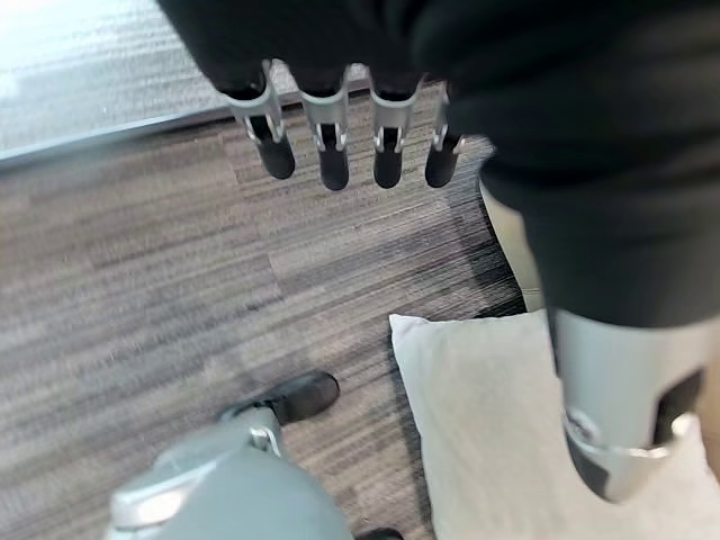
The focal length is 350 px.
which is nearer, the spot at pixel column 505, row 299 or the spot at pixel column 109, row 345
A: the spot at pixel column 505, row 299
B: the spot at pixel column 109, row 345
B
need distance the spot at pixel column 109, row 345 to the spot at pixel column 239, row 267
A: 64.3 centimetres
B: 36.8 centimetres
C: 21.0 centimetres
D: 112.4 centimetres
C
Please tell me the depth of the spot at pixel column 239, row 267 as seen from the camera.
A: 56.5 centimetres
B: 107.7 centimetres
A
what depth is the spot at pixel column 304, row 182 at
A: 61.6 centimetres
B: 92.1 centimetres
A
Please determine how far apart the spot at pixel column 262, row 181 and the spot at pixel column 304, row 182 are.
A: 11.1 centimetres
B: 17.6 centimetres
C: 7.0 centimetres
C
